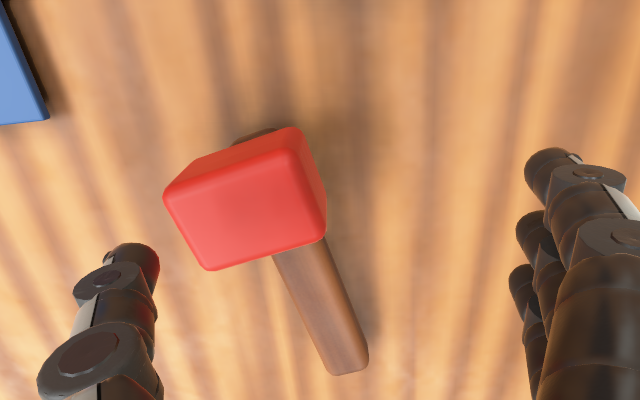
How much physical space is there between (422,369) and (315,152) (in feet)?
0.797

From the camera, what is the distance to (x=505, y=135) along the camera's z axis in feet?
0.823

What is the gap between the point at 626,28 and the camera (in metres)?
0.221

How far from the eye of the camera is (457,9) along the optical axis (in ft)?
0.716

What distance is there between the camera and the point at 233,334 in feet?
1.098

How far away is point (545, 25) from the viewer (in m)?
0.221

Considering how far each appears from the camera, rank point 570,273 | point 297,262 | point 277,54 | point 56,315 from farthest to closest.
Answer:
1. point 56,315
2. point 297,262
3. point 277,54
4. point 570,273

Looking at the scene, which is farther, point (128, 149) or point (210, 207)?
point (128, 149)

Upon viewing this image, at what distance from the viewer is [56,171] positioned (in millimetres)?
268

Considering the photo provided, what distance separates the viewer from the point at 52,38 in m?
0.229

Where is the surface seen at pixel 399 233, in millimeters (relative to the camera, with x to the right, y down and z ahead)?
(63, 27, 286)

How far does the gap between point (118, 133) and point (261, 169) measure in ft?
0.479

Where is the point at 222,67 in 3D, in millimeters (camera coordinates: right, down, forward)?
(-64, -86, 235)

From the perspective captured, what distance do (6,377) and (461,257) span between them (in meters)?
0.459

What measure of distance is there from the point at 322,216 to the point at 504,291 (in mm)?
211

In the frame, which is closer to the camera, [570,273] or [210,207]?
[570,273]

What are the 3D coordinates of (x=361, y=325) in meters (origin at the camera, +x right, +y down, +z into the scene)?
(0.038, 0.114, 0.328)

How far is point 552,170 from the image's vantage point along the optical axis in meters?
0.104

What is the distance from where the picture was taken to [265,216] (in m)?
0.180

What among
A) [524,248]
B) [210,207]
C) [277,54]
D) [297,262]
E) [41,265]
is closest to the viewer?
[524,248]

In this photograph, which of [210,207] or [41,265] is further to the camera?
[41,265]

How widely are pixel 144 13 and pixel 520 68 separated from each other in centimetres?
24.0

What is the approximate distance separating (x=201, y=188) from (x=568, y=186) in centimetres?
14.7
